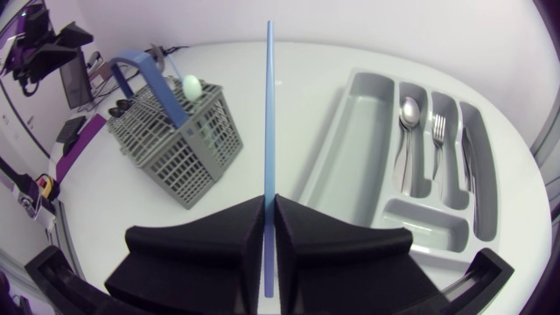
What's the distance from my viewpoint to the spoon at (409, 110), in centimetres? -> Maybe 28.5 centimetres.
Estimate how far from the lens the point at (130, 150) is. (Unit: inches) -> 8.0 inches or so.
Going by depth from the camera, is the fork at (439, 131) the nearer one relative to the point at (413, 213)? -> No.
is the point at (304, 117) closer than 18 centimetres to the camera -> No.
